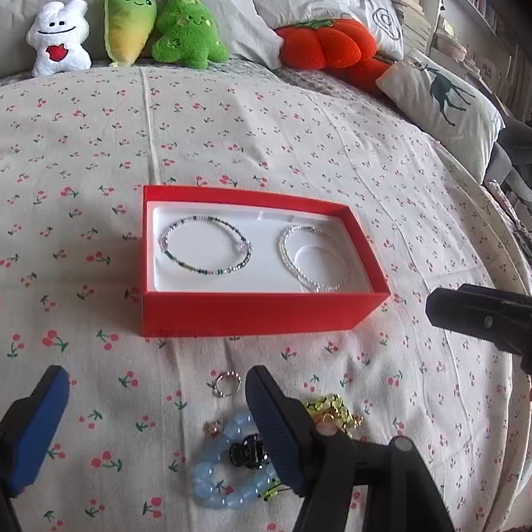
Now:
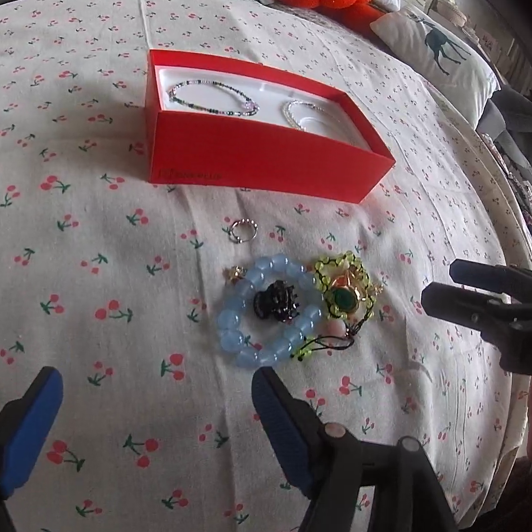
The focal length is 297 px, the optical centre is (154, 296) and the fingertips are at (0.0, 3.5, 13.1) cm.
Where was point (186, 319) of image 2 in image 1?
[167, 470]
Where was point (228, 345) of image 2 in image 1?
[201, 492]
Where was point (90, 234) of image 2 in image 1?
[87, 393]
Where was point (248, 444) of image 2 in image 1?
out of view
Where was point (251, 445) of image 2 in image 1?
out of view
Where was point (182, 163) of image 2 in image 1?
[171, 325]
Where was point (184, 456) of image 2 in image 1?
out of view
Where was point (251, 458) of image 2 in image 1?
out of view
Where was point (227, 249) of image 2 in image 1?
[209, 405]
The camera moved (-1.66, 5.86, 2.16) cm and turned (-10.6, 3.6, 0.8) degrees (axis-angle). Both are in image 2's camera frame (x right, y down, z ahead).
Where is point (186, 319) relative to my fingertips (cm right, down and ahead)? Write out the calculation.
In image 1: (167, 470)
Lens distortion: too large to triangulate
Estimated depth ≈ 14.1 cm
Right of the camera = (x - centre x) · depth / focal length = (186 - 154) · 14.1 / 297 = 1.5 cm
Down from the camera = (y - centre y) · depth / focal length = (319 - 296) · 14.1 / 297 = 1.1 cm
Offset = (right, down, depth) - fingertips = (1.5, 1.1, 14.1) - (0.0, 3.5, 13.1) = (1.5, -2.4, 1.0) cm
Between the fingers? no
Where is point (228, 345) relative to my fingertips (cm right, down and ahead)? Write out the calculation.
In image 1: (201, 492)
Lens distortion: too large to triangulate
Estimated depth ≈ 13.7 cm
Right of the camera = (x - centre x) · depth / focal length = (228 - 154) · 13.7 / 297 = 3.4 cm
Down from the camera = (y - centre y) · depth / focal length = (345 - 296) · 13.7 / 297 = 2.3 cm
Offset = (right, down, depth) - fingertips = (3.4, 2.3, 13.7) - (0.0, 3.5, 13.1) = (3.4, -1.2, 0.6) cm
Between the fingers? maybe
